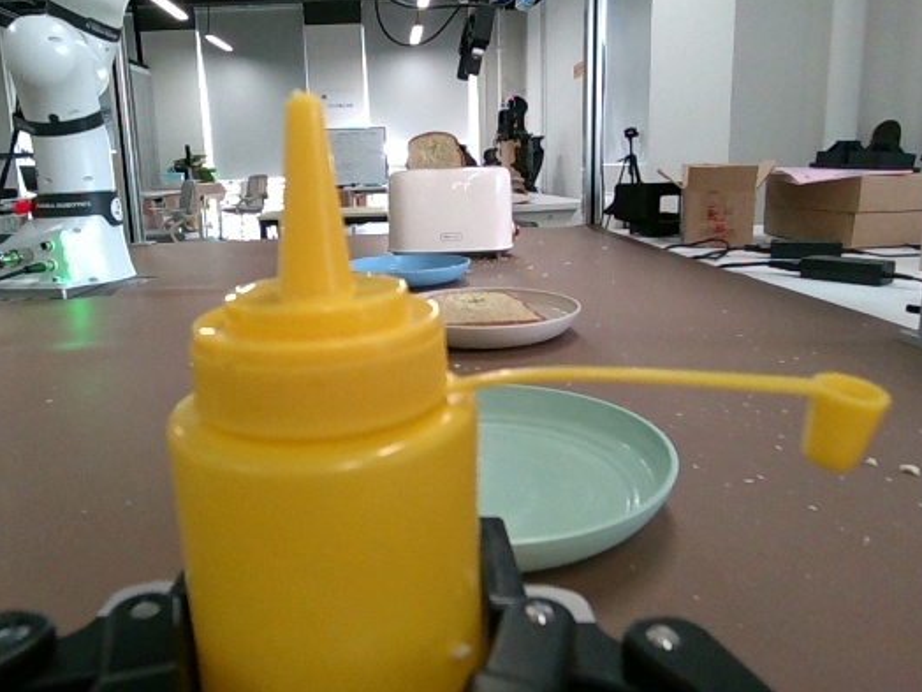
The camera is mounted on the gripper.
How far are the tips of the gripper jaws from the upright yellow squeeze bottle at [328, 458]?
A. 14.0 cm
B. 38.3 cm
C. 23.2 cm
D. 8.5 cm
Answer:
D.
